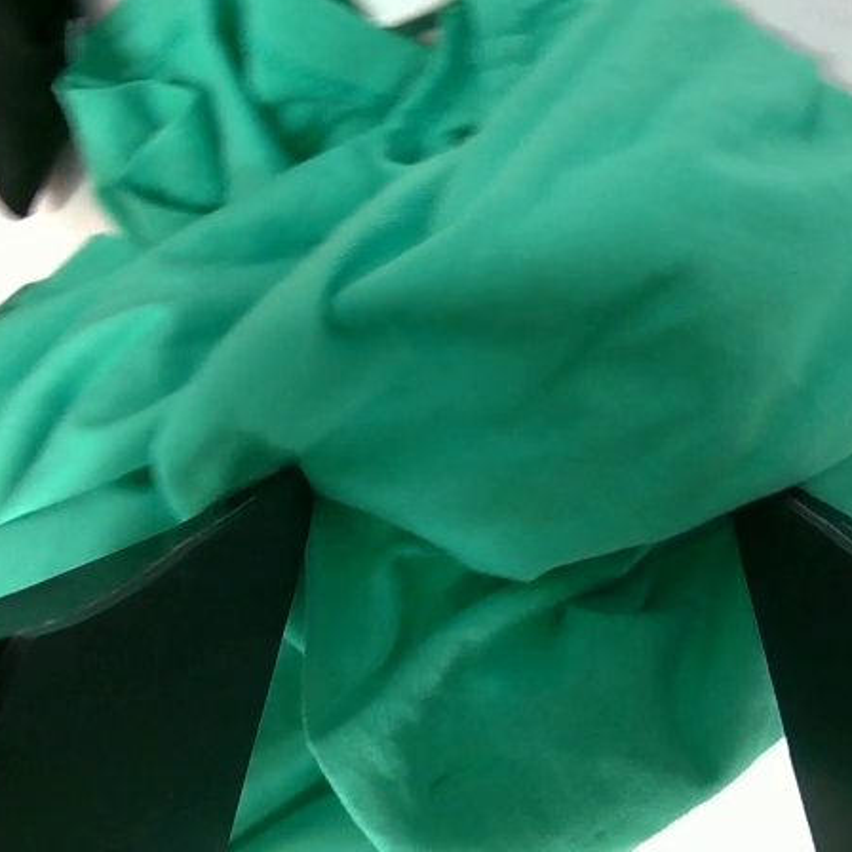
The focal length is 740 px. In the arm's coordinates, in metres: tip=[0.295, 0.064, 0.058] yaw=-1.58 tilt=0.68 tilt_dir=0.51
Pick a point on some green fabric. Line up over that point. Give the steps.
Green fabric: pixel (567, 280)
Spot straight below the gripper: (518, 493)
Offset right in the image ≈ 0.016 m
Offset up in the image ≈ 0.046 m
Image right, in the arm's axes = (cos(yaw), sin(yaw)) = (cos(-1.58), sin(-1.58)) = (-0.009, -1.000)
Image up, in the arm's axes = (-sin(yaw), cos(yaw)) = (1.000, -0.009)
Move = offset right × image right + offset up × image up = 0.016 × (-0.009, -1.000) + 0.046 × (1.000, -0.009) = (0.046, -0.016) m
Goal = tip + move = (0.295, 0.064) + (0.046, -0.016) = (0.341, 0.048) m
Length of the move = √(0.046² + (-0.016)²) = 0.049 m
Lined up before the move (within 0.02 m)? 0.049 ≥ 0.02, so no
